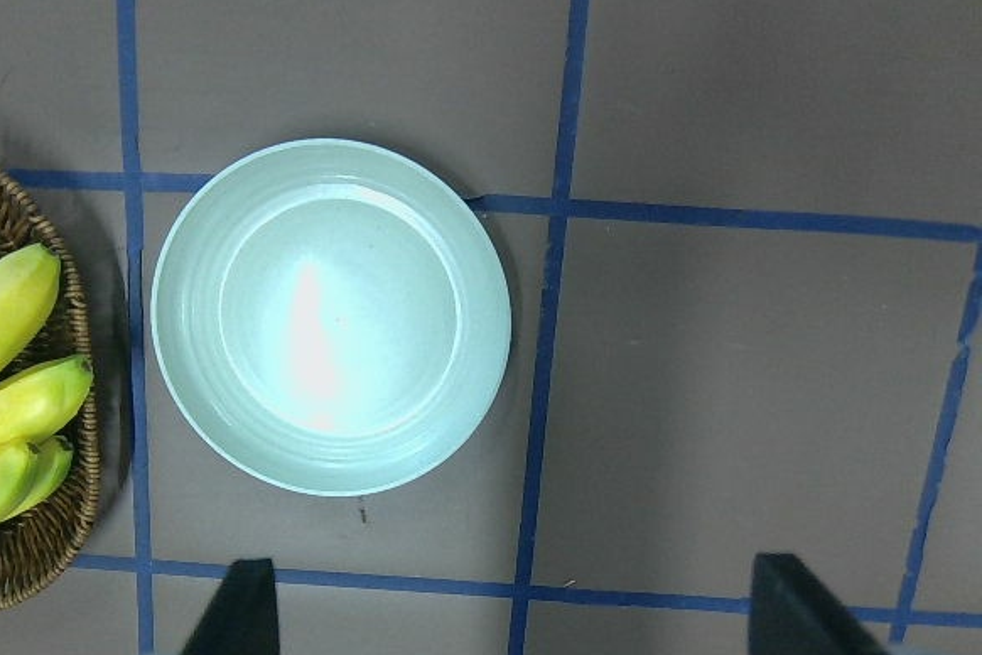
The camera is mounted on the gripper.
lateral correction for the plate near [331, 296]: left
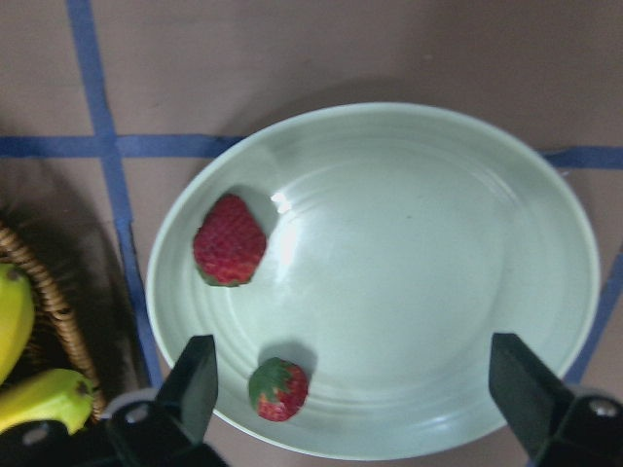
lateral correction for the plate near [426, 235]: right
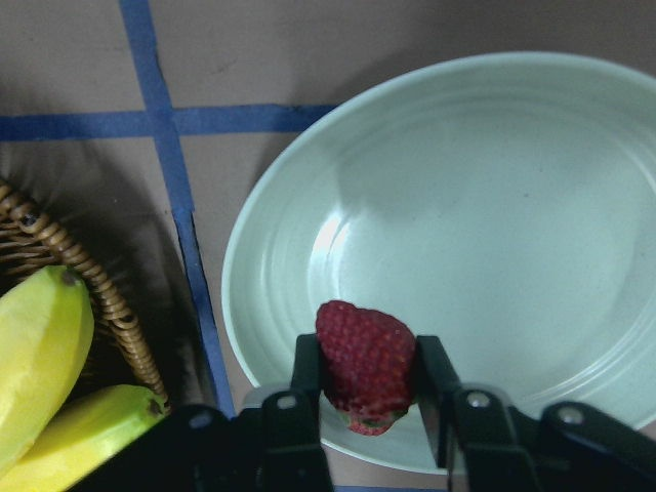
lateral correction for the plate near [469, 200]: right
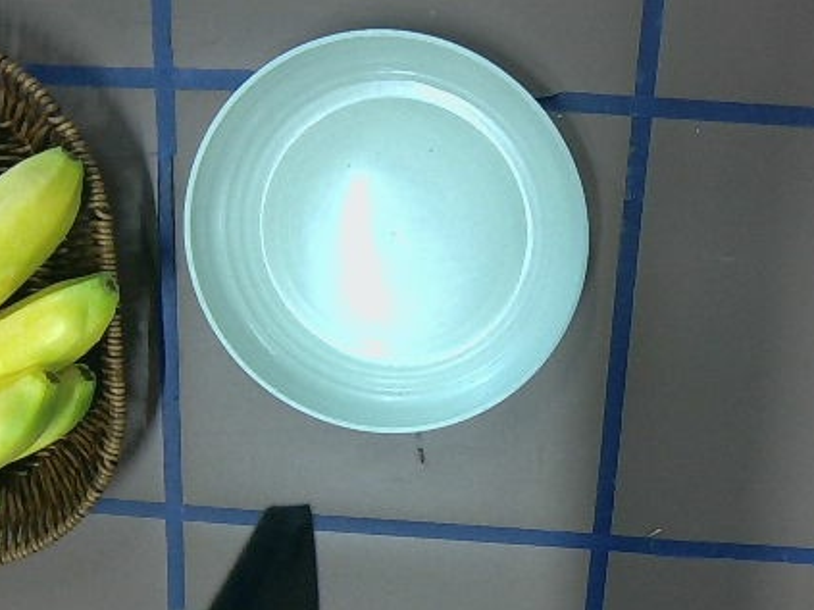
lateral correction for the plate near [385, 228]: left
